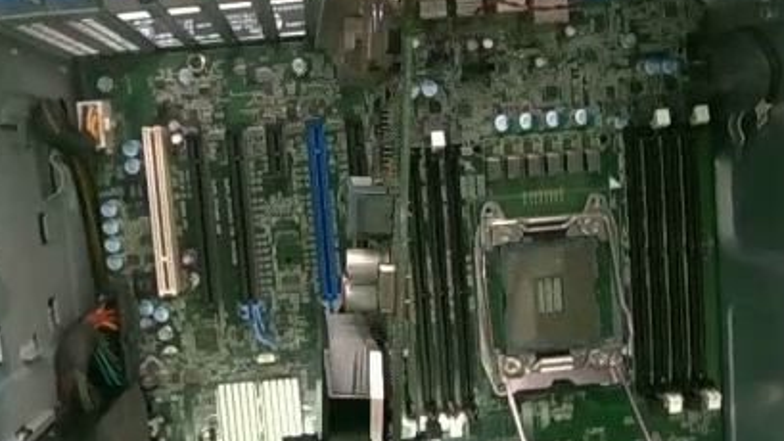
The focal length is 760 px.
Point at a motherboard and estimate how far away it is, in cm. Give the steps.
Position in the image: (535, 139)
Edges: (130, 299), (714, 245)
Size in the image = sqrt((714 - 130)^2 + (299 - 245)^2) = 586 px
Physical size ≈ 30.9 cm
Depth = focal length * physical size / size in the image = 760 * 30.9 / 586 = 40.1 cm
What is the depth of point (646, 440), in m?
0.352
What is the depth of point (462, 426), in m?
0.399
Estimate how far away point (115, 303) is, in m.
0.375
